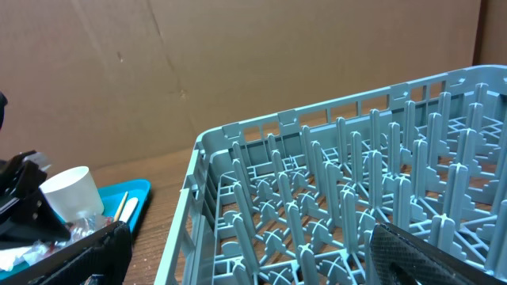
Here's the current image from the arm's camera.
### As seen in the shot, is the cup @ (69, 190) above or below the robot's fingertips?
Above

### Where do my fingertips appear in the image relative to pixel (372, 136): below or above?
Below

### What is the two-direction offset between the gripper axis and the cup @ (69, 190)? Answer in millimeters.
Left by 280 mm, down by 159 mm

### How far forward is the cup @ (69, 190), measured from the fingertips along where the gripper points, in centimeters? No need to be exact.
Around 25 cm

